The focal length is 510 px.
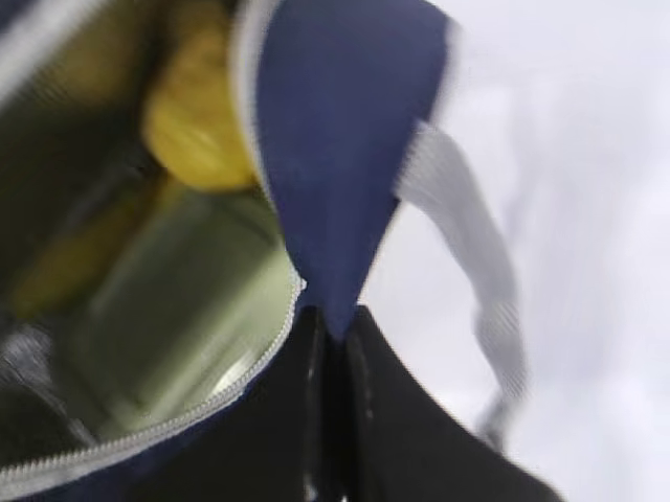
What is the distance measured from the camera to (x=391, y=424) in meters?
0.07

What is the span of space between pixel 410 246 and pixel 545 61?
0.527ft

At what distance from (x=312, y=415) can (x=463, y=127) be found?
1.023 ft

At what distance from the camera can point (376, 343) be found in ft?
0.32

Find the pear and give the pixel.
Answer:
(200, 116)

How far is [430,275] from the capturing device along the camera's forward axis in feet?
1.09

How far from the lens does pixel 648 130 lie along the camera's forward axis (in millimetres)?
339

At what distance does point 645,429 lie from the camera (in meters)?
0.30

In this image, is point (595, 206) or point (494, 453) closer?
point (494, 453)

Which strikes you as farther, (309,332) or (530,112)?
(530,112)

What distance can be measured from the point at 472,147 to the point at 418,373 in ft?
0.51

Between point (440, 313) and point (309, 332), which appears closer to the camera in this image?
point (309, 332)

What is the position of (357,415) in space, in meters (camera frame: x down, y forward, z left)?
(0.027, 0.075, -0.003)

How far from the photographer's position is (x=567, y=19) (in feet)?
1.19

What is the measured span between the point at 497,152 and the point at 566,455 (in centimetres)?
19.3

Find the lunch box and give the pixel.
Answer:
(194,315)

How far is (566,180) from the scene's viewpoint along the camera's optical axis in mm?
339

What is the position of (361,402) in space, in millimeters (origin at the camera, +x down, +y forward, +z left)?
(26, 79, -4)

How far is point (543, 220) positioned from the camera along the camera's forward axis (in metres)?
0.34
